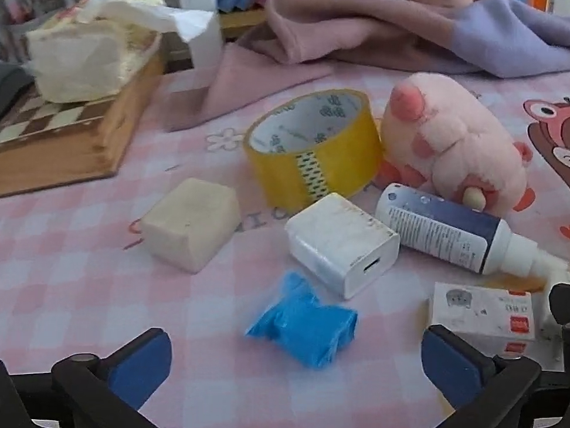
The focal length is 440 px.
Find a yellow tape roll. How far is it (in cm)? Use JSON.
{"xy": [315, 148], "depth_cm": 25.5}
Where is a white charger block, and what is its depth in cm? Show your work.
Pixel: (345, 245)
Endpoints: (302, 210), (380, 275)
Apparent size = sqrt((380 - 302)^2 + (275 - 210)^2) = 102 px
Real size: about 5.8 cm
Depth = focal length * real size / apparent size = 440 * 5.8 / 102 = 25.0 cm
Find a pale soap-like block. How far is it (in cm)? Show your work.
Pixel: (192, 224)
Endpoints: (158, 258), (225, 185)
Apparent size = sqrt((225 - 158)^2 + (258 - 185)^2) = 99 px
Real size: about 6.2 cm
Depth = focal length * real size / apparent size = 440 * 6.2 / 99 = 27.6 cm
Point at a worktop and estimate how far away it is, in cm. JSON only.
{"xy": [51, 292], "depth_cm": 25.7}
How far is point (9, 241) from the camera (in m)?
0.298
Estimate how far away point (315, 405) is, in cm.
19.4
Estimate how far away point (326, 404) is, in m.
0.194
